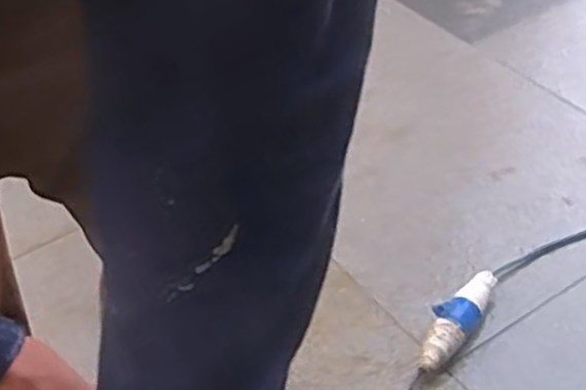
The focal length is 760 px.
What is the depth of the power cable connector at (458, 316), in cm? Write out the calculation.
Opposite edges: (497, 279), (418, 364)
True size: about 16.8 cm
Size in pixels = sqrt((497 - 418)^2 + (364 - 279)^2) = 116 px
Distance = focal length * true size / size in pixels = 760 * 16.8 / 116 = 110.1 cm
